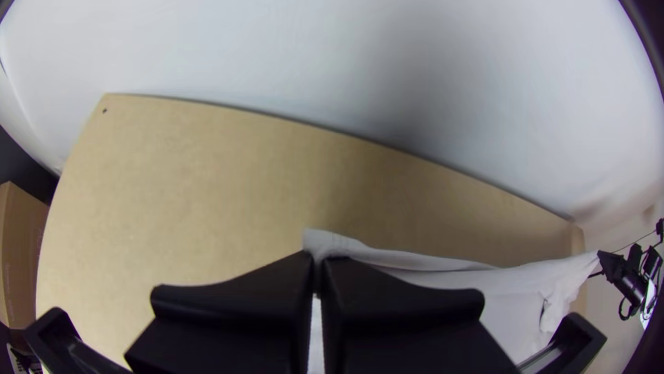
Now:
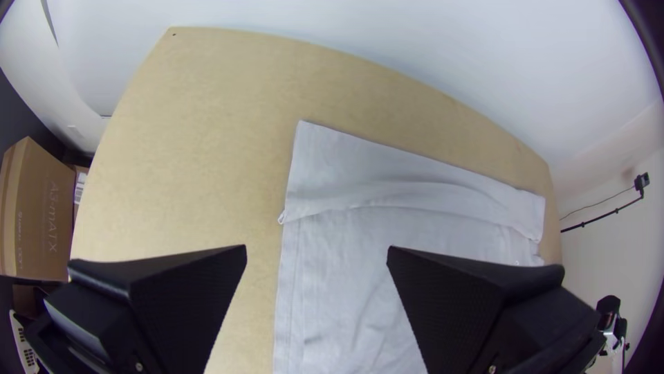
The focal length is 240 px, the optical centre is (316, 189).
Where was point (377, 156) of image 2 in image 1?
hidden
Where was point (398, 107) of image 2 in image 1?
[449, 242]
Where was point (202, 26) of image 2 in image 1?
[141, 94]
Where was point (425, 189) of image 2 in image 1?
hidden
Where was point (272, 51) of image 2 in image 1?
[242, 152]
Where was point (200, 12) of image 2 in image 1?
[132, 73]
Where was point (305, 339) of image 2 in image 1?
out of view
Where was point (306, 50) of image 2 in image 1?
[305, 143]
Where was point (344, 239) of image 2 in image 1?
out of view
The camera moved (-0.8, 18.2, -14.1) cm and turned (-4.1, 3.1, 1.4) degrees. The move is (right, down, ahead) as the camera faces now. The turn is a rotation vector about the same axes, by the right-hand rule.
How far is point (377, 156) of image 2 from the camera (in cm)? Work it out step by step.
Match in image 1: hidden, so can't triangulate
Depth by eye: about 33.0 cm
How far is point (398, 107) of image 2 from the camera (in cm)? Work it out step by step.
Match in image 1: (449, 242)
Lens distortion: too large to triangulate
Depth by eye: about 38.2 cm
